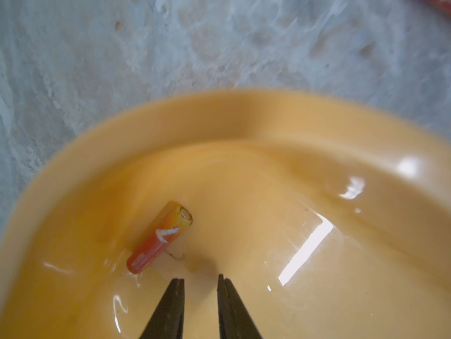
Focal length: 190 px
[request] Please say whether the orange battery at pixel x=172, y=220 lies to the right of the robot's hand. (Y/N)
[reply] N.
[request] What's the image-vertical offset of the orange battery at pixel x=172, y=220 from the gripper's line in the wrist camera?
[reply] Up by 2.4 centimetres.
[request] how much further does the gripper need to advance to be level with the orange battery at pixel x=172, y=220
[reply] Around 1.6 centimetres.
